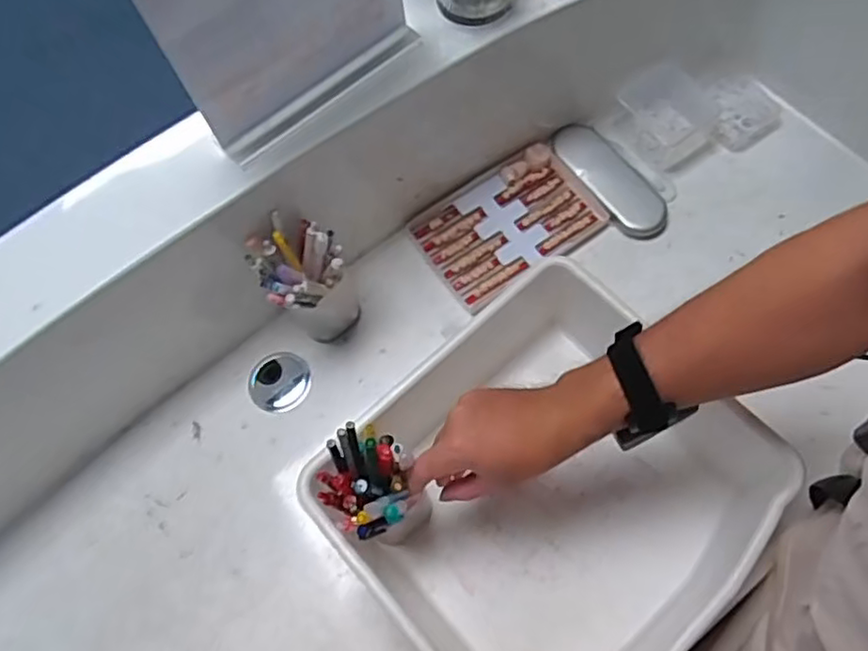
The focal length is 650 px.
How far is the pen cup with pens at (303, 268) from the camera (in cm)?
67.0
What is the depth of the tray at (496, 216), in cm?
76.1
